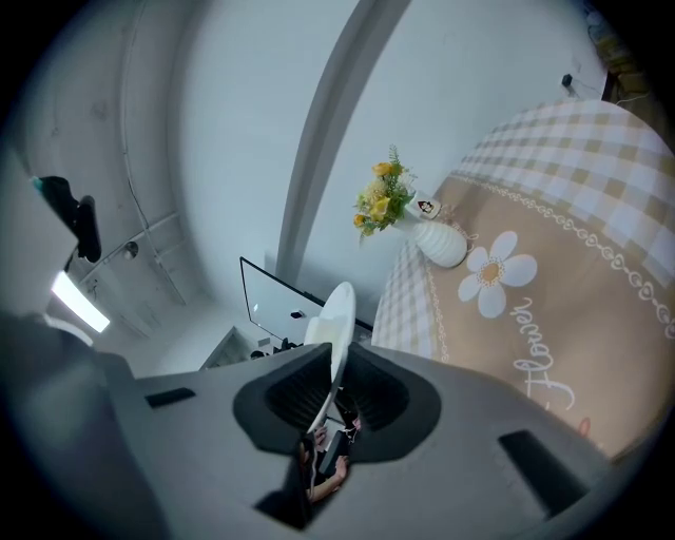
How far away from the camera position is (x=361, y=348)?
0.094 metres

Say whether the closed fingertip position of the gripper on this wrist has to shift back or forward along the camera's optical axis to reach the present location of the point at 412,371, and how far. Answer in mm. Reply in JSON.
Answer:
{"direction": "back", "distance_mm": 43}

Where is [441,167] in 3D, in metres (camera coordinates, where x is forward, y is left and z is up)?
(0.619, -0.501, 0.495)

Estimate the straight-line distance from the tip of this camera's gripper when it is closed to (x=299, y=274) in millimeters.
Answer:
1344

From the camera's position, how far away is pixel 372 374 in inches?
2.96

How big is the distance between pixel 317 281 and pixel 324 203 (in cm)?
68.5

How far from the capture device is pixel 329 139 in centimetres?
71.1

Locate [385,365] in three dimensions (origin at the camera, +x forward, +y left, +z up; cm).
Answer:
(7.3, -2.4, -5.0)

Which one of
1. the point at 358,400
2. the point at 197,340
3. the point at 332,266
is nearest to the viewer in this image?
the point at 358,400

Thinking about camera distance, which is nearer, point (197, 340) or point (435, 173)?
point (435, 173)

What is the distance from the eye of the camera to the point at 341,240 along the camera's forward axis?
1081mm

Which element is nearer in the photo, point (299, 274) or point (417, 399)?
point (417, 399)

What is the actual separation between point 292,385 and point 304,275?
1.358m

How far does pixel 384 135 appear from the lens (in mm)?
624

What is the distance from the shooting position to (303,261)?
50.79 inches

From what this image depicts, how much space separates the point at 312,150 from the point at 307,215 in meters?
0.413

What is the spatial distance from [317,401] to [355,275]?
114.5 centimetres

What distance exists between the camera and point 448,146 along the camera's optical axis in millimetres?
544

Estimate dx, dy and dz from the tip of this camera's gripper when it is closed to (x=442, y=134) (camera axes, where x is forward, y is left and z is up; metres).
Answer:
(0.418, -0.487, 0.673)

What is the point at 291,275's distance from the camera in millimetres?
1437

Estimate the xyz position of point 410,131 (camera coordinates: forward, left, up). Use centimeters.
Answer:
(57.2, -33.9, 64.6)

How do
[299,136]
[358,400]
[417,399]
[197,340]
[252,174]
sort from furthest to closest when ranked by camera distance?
[197,340], [252,174], [299,136], [358,400], [417,399]

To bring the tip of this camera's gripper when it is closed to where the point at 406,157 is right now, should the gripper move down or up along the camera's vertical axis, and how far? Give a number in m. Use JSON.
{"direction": "up", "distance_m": 0.598}

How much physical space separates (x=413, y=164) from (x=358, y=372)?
0.891 meters

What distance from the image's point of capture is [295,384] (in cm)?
6.5

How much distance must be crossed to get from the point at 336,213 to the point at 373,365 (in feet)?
3.209

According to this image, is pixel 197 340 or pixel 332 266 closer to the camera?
pixel 332 266
